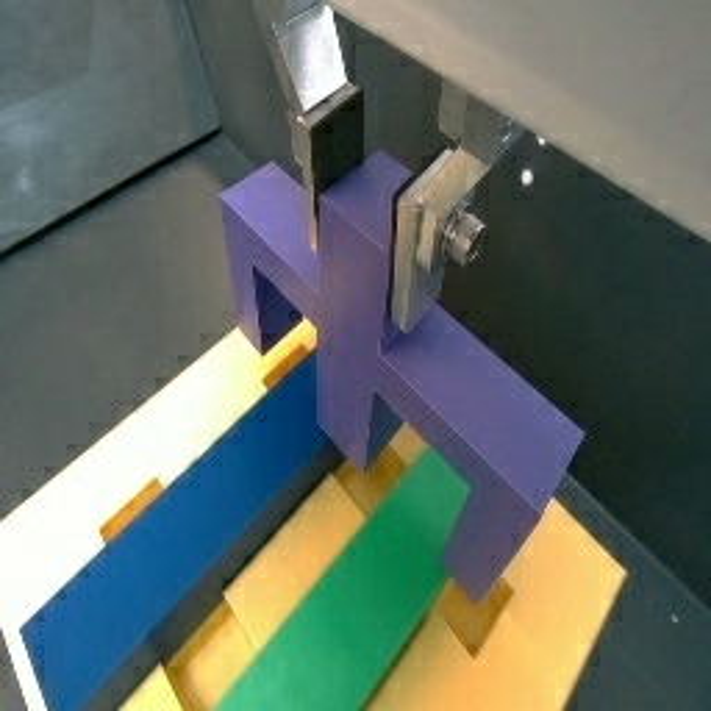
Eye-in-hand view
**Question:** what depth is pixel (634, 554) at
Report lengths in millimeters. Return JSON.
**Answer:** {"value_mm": 274}

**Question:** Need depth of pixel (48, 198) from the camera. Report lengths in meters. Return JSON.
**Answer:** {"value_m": 0.390}

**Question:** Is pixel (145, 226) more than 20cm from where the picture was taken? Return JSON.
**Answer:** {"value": true}

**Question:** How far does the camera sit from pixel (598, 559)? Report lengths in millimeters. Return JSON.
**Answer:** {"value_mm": 217}

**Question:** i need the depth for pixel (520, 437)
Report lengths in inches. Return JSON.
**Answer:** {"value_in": 5.3}

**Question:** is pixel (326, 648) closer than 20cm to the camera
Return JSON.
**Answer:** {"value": true}

